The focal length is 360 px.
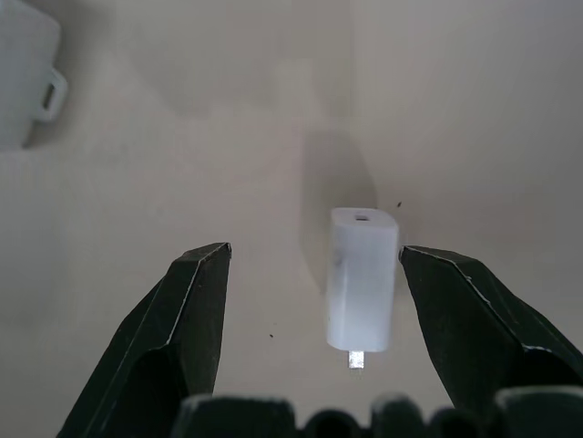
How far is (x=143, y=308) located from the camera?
0.220 ft

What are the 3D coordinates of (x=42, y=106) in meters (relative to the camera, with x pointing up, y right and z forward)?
(0.045, -0.099, 0.144)

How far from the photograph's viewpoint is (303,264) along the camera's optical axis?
0.501 feet

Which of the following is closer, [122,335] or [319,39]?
[122,335]

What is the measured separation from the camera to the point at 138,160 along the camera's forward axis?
152 millimetres

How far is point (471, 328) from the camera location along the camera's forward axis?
0.071 meters

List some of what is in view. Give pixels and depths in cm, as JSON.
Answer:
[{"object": "table", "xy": [182, 136], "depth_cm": 14.9}]

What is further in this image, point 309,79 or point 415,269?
point 309,79

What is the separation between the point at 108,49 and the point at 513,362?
0.165 meters

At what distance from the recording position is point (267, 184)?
151 millimetres

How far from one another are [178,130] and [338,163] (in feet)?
0.220

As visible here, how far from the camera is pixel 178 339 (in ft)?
0.204

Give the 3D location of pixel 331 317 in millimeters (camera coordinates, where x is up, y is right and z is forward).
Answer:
(-34, 15, 124)

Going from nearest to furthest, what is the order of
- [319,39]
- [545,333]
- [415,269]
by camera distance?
[545,333], [415,269], [319,39]

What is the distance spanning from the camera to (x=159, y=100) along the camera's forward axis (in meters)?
0.146

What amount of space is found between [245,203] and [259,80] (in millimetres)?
49

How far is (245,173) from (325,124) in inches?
1.51

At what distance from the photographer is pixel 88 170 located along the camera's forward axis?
6.08 inches
